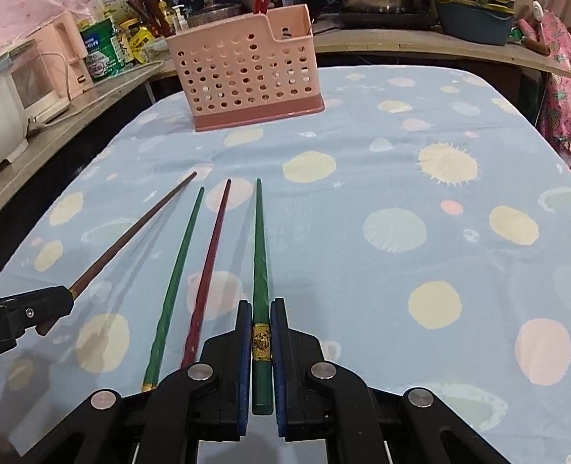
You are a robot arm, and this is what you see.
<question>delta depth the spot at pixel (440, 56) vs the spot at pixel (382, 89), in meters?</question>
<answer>0.118</answer>
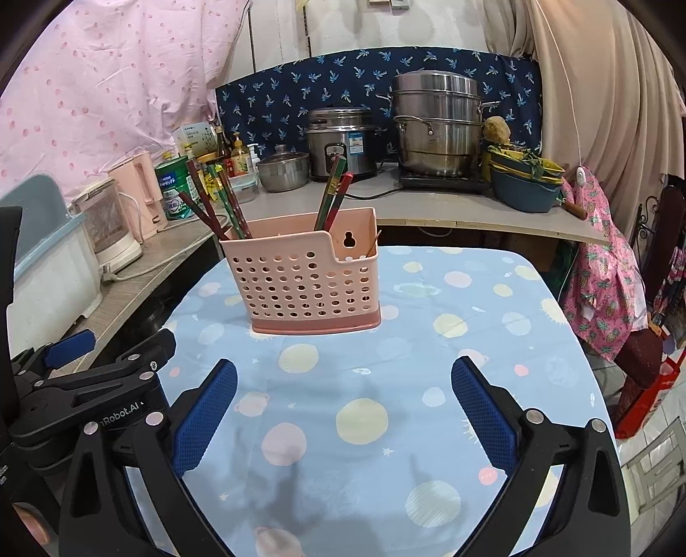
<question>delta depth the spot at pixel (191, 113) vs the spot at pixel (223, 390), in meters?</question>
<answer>0.745</answer>
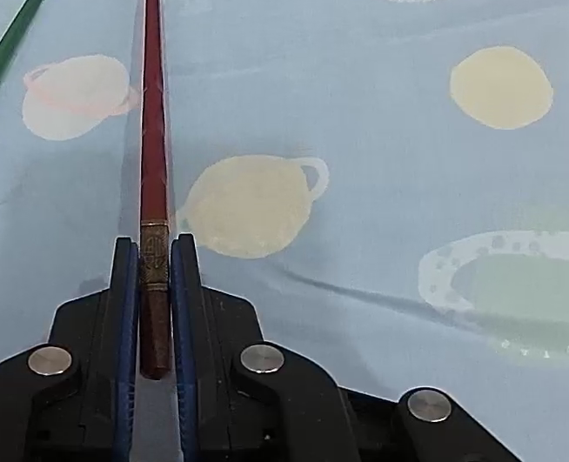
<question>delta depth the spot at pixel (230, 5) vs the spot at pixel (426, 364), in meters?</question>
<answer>0.068</answer>
